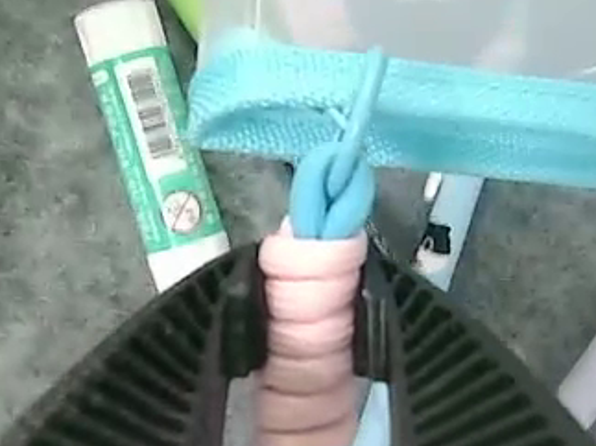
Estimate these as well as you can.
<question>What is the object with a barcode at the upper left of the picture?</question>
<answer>A glue stick</answer>
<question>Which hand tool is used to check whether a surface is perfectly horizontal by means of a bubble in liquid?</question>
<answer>A spirit level</answer>
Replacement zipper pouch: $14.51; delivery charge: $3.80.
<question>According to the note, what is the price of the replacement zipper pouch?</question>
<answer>$14.51</answer>
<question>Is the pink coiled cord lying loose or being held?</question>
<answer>Being held</answer>
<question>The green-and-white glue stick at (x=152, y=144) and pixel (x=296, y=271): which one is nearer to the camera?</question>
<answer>pixel (x=296, y=271)</answer>
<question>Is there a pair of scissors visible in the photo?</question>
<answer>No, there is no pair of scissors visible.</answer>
